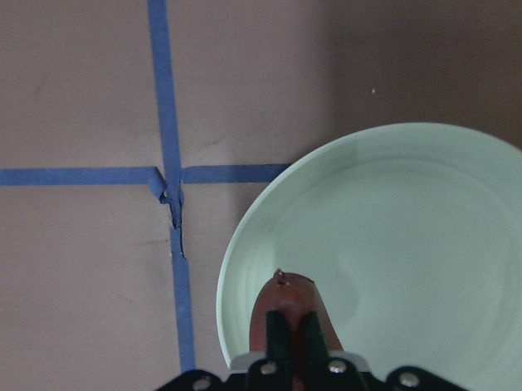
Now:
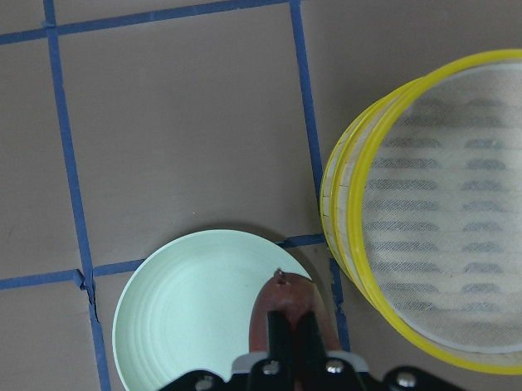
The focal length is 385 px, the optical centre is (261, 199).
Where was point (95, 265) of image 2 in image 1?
[185, 164]
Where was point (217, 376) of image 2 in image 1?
on the gripper
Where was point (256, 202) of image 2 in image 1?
[494, 82]
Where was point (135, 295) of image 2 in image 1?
[260, 226]
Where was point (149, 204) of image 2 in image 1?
[295, 64]
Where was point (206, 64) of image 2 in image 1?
out of view
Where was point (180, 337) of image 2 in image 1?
hidden
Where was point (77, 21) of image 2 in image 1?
out of view
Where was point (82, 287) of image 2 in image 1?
[162, 199]
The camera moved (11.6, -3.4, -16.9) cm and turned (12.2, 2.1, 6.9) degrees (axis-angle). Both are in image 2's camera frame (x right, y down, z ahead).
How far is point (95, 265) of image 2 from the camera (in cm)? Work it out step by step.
Match in image 1: (185, 164)
Lens distortion: small
With the camera's turn undone = (185, 164) rotated by (-12.2, -2.1, -6.9) degrees = (171, 257)
Parallax in x = 171 - 95 = 76 px
Pixels from centre = 171 - 261 = -90 px
Depth = (focal length * move right - pixels from centre * move ahead) / parallax = (385 * 11.6 - (-90) * (-16.9)) / 76 = (4466 - 1521) / 76 = 2945 / 76 = 38.8 cm
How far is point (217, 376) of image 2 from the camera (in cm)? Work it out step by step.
Match in image 1: it moves with the camera, so can't triangulate
Depth by eye ~ 11.2 cm
